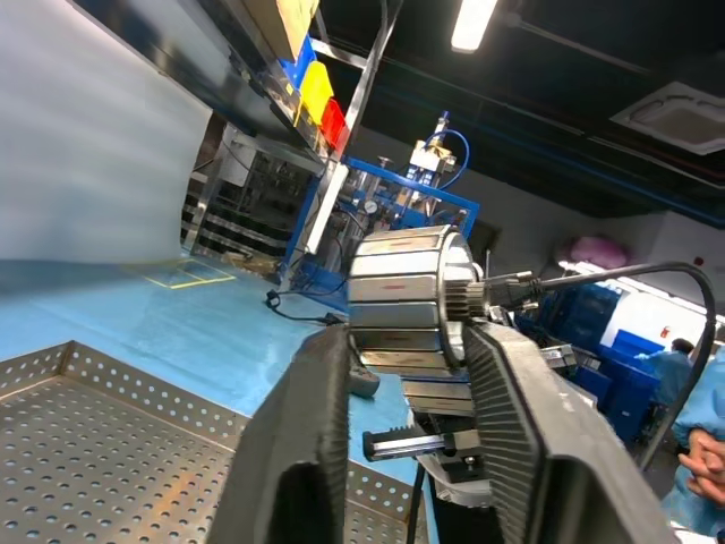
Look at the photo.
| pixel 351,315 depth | 10.8 cm |
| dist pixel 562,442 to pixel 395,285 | 5.1 cm |
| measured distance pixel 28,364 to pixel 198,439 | 17.0 cm |
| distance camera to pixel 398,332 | 10.3 cm |
